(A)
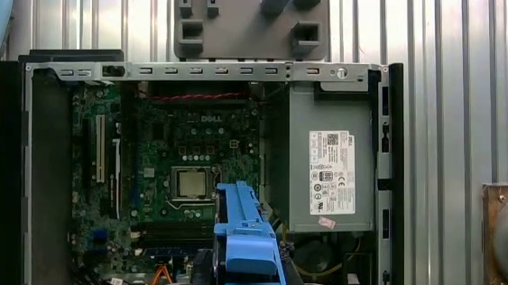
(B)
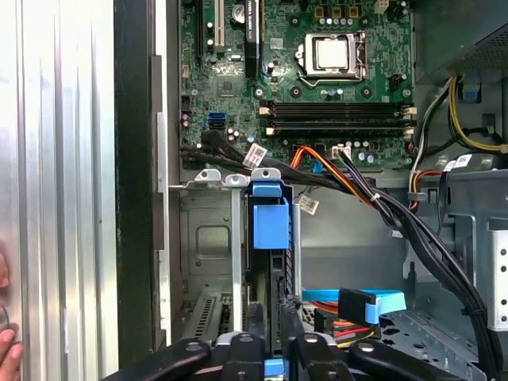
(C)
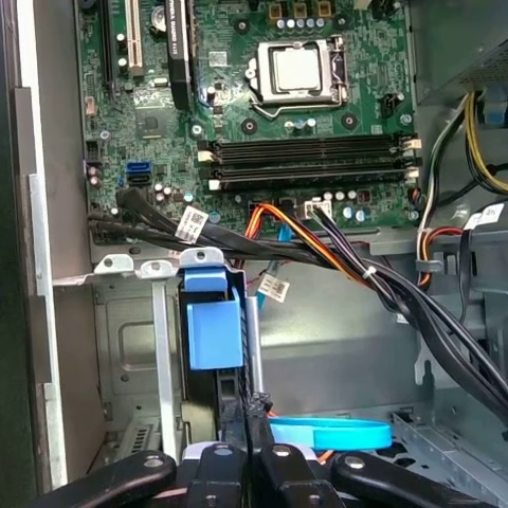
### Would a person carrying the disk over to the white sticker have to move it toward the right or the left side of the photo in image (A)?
right

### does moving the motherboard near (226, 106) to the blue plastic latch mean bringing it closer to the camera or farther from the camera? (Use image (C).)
closer

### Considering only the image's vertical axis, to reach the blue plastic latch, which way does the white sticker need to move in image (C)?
down

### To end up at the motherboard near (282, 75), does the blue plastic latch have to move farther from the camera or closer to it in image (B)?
farther

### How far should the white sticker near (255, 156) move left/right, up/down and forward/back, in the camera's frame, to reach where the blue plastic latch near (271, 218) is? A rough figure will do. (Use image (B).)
right by 0 inches, down by 2 inches and back by 3 inches

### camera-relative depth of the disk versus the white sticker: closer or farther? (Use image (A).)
closer

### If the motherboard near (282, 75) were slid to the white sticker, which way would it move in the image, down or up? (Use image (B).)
down

